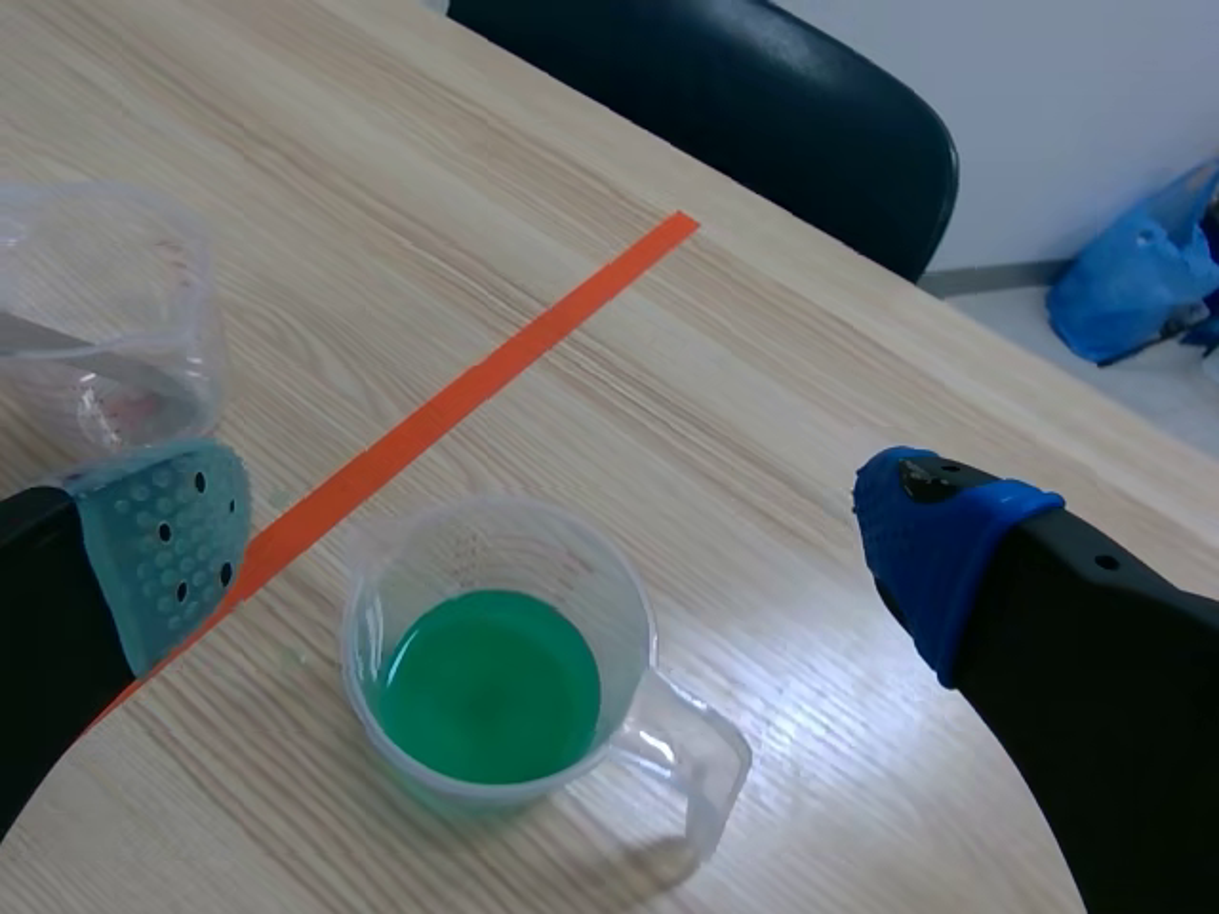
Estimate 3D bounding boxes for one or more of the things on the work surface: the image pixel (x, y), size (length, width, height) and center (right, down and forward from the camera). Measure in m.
- clear plastic measuring cup: [402, 568]; [0.185, 0.093, 0.084]; [-0.033, 0.079, 0.257] m

